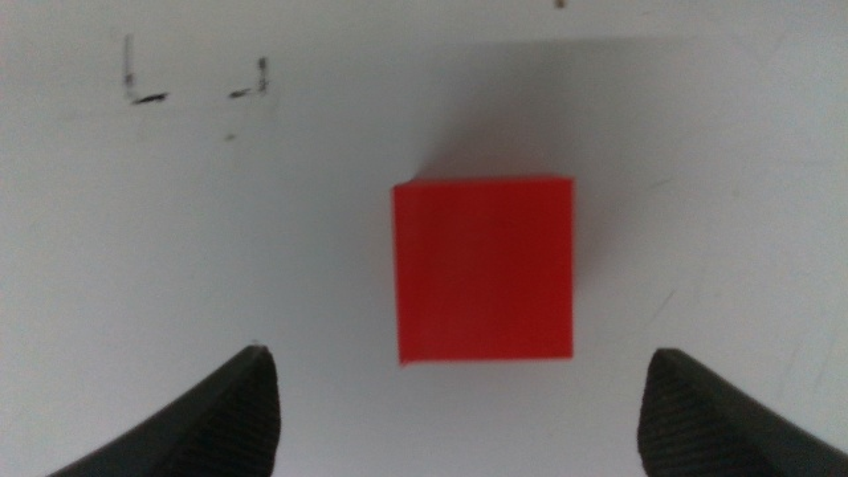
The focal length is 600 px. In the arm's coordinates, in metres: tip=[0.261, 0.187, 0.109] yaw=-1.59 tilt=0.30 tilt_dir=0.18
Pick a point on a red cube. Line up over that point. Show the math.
Red cube: pixel (486, 270)
Where the gripper would land: (454, 344)
Offset right in the picture: about 0.010 m
Offset up in the picture: about 0.021 m
Picture right, in the arm's axes = (cos(yaw), sin(yaw)) = (cos(-1.59), sin(-1.59)) = (-0.019, -1.000)
Picture up, in the arm's axes = (-sin(yaw), cos(yaw)) = (1.000, -0.019)
Move = offset right * picture right + offset up * picture up = 0.010 * (-0.019, -1.000) + 0.021 * (1.000, -0.019) = (0.021, -0.010) m
New position = tip + move = (0.261, 0.187) + (0.021, -0.010) = (0.282, 0.177) m
Distance to move = sqrt(0.021^2 + (-0.010)^2) = 0.023 m
Lined up already (within 0.02 m)? 0.023 >= 0.02, so no
